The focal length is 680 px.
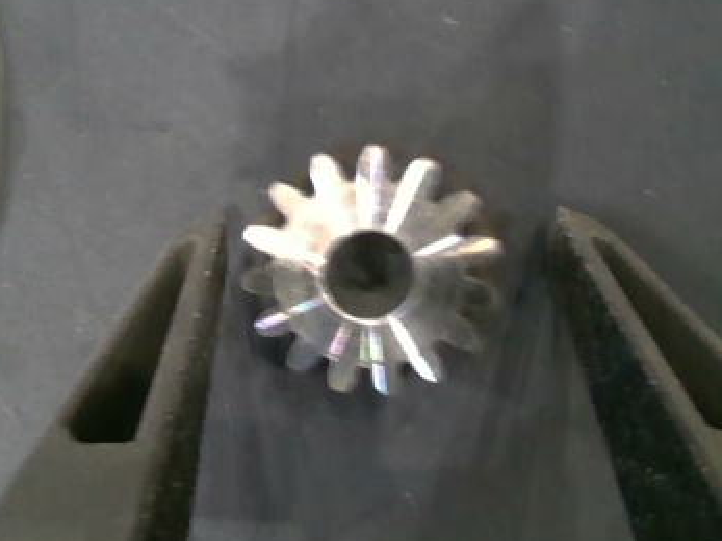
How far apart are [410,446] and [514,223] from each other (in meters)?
0.05

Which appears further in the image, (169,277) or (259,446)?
(259,446)

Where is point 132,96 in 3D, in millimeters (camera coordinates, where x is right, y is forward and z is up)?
(-45, 129, 34)

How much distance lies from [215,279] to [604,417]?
0.206ft

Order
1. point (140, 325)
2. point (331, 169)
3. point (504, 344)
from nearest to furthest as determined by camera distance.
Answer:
1. point (140, 325)
2. point (331, 169)
3. point (504, 344)

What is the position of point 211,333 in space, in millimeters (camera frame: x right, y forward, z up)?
(-23, 102, -10)

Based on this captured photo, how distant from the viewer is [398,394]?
5.59 inches

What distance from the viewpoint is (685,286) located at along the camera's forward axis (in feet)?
0.43

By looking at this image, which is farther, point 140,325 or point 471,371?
point 471,371

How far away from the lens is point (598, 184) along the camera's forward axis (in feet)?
0.42

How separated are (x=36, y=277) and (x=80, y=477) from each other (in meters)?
0.08

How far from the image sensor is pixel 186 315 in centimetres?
9.3

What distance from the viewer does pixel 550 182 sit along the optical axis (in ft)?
0.42

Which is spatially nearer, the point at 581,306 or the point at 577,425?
the point at 581,306

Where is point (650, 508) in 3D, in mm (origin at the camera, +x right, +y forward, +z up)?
(36, 86, -30)

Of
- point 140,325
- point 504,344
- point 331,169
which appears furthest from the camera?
point 504,344

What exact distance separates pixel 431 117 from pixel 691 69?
46mm

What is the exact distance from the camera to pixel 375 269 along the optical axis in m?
0.12

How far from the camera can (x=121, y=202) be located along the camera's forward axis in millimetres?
135

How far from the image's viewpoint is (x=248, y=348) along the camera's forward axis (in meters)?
0.14

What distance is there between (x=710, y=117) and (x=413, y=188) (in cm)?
5.7

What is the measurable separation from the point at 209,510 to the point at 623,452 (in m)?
0.10

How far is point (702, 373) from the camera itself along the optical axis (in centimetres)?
8.9
